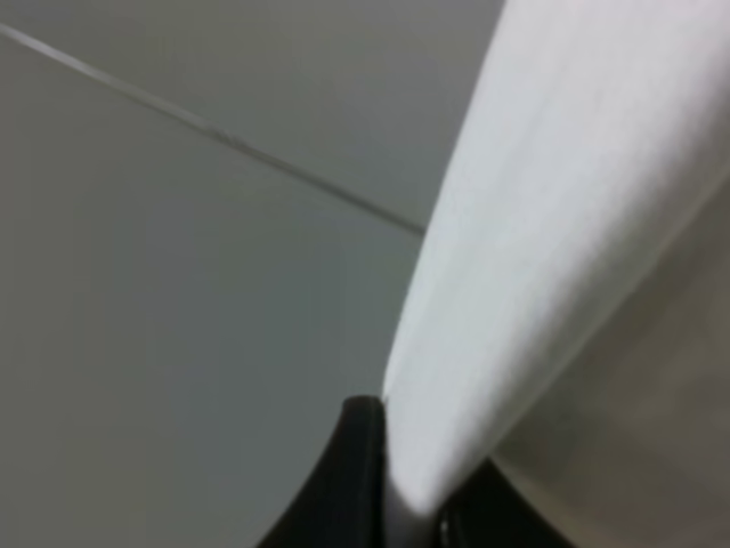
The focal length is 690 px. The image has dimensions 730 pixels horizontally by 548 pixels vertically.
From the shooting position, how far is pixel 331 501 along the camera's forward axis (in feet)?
0.289

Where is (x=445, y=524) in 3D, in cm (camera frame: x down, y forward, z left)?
(3.0, 8.5, -0.9)

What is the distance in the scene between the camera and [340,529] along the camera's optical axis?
0.082 meters

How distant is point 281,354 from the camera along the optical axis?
48.4 centimetres

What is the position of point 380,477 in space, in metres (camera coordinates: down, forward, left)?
(0.029, 0.100, -0.001)

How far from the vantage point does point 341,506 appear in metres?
0.087

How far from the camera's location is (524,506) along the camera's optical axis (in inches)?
3.37

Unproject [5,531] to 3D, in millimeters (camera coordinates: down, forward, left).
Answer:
(149, 412, 218)

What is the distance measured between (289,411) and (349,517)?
1.301 ft

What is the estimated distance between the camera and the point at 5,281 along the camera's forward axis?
1.469 feet

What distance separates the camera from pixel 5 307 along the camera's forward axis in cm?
44.3

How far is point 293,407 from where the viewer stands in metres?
0.474

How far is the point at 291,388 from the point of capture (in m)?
0.477
